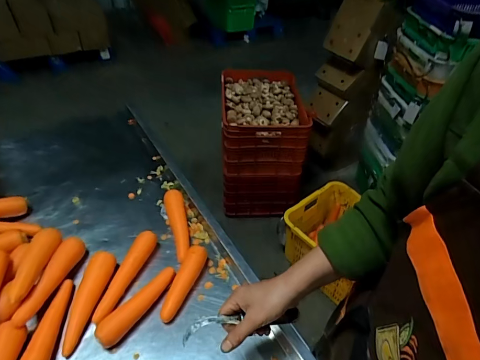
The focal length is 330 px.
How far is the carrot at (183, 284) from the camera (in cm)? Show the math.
Endpoints: (202, 246), (163, 323)
Actual span ≈ 17.2 cm
Span in pixels = √((202 − 163)² + (323 − 246)²) = 86 px
Depth = focal length × actual span ÷ span in pixels = 330 × 17.2 ÷ 86 = 66.0 cm
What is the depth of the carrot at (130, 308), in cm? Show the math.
Endpoints: (173, 268), (99, 342)
Actual span ≈ 19.8 cm
Span in pixels = √((173 − 99)² + (342 − 268)²) = 105 px
Depth = focal length × actual span ÷ span in pixels = 330 × 19.8 ÷ 105 = 62.2 cm
